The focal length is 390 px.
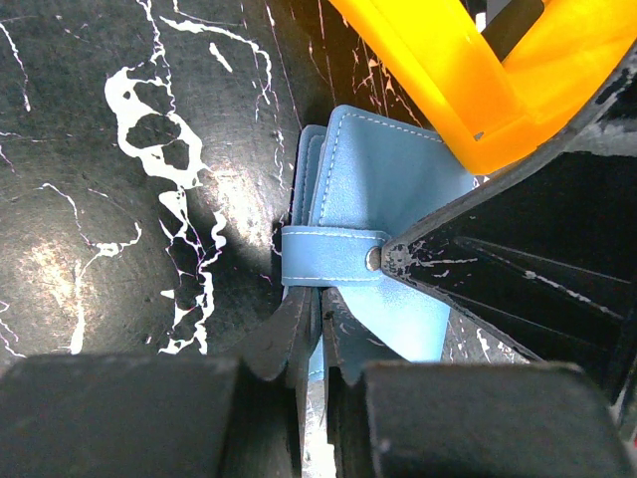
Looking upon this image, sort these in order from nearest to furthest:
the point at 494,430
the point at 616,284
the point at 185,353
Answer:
the point at 494,430 < the point at 616,284 < the point at 185,353

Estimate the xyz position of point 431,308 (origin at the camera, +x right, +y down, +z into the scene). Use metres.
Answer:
(0.050, 0.029, 0.172)

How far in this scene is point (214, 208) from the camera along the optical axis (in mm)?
144

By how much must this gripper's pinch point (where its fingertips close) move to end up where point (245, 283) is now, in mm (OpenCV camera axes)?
(-27, -3, 4)

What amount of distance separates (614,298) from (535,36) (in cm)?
12.9

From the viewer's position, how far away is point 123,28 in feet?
0.41

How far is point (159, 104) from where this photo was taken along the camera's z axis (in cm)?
13.3

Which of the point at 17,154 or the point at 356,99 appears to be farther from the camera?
the point at 356,99

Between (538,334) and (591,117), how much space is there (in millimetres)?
61

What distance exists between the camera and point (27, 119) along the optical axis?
4.73 inches

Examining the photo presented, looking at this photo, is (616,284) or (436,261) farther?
(436,261)

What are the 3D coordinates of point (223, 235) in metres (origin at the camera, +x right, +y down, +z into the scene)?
(-0.037, -0.003, 0.147)

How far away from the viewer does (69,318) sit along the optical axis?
132 mm

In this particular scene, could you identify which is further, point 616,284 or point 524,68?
point 524,68

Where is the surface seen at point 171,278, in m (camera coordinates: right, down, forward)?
(-0.055, 0.013, 0.143)

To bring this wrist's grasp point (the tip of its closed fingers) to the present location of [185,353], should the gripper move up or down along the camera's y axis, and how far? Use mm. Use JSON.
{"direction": "down", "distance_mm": 23}

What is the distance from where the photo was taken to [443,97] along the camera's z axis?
13.4 centimetres

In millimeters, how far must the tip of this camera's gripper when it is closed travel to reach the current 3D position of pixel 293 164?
51

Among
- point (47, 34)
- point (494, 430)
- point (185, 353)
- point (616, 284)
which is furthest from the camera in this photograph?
point (185, 353)

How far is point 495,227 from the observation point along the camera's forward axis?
0.11 m

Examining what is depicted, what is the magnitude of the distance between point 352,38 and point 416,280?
99 mm

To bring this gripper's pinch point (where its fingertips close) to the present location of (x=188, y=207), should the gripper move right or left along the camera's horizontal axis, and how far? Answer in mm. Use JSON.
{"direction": "left", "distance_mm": 46}

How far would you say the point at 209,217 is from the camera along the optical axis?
14.4cm

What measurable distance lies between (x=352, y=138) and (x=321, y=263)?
0.150 ft

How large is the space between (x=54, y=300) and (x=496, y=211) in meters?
0.14

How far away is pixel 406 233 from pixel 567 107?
6.7 centimetres

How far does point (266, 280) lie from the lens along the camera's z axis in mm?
156
